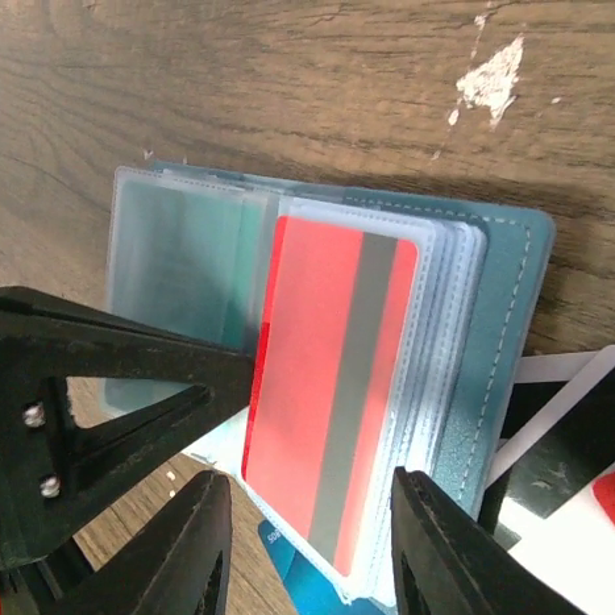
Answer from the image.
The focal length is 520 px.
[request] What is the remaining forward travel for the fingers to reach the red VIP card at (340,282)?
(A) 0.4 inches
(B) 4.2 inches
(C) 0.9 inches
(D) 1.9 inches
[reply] D
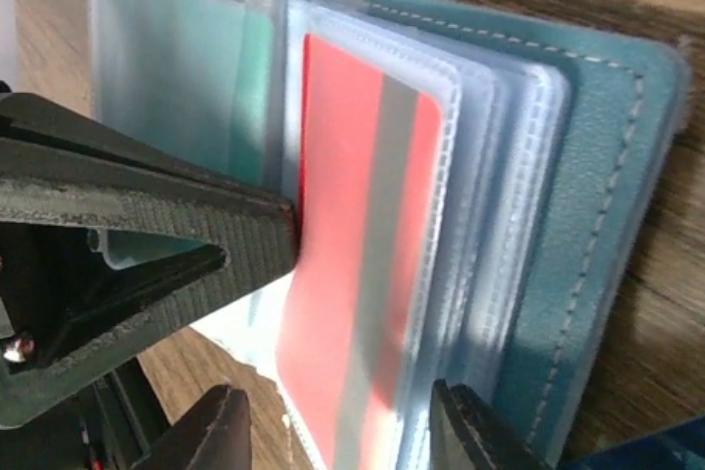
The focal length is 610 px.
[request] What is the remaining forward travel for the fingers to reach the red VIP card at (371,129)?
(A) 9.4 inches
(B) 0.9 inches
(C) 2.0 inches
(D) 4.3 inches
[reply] B
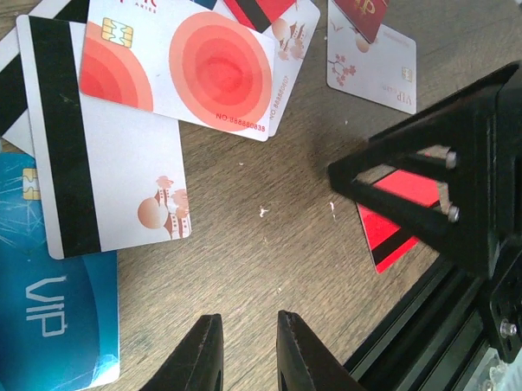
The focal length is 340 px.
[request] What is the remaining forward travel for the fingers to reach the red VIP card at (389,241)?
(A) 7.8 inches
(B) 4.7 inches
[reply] B
